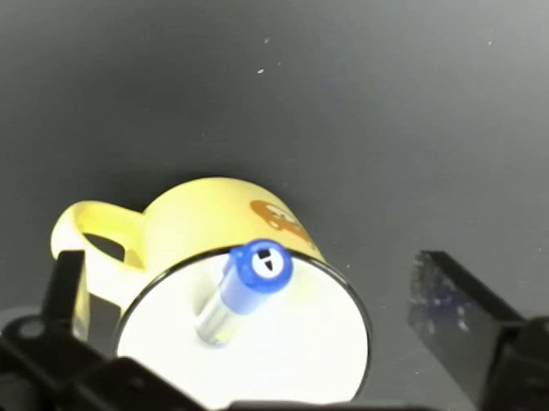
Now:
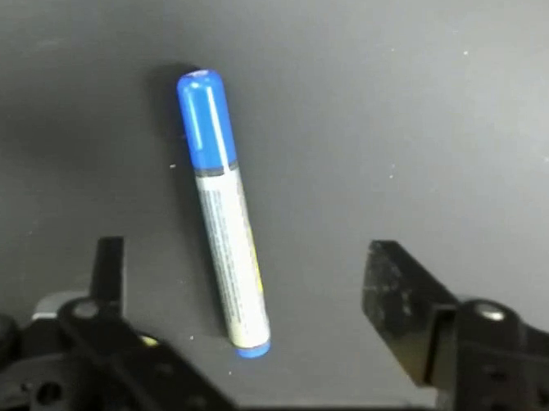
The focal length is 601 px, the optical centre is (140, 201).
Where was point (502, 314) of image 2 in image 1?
on the gripper
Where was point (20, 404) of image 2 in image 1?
on the gripper
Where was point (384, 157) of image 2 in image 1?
[479, 24]
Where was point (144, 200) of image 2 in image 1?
[238, 109]
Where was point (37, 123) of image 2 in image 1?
[128, 52]
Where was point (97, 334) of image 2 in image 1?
on the gripper
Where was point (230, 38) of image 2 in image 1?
out of view
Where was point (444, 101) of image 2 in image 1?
out of view
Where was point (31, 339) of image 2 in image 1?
on the gripper
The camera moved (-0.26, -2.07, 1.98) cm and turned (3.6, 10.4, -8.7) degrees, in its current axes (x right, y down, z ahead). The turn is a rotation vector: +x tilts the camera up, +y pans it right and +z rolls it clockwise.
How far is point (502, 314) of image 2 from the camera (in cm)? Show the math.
Same point in image 1: it moves with the camera, so can't triangulate
Depth by eye ≈ 12.1 cm
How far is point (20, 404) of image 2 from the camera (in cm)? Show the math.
Same point in image 1: it moves with the camera, so can't triangulate
Depth by eye ≈ 11.4 cm
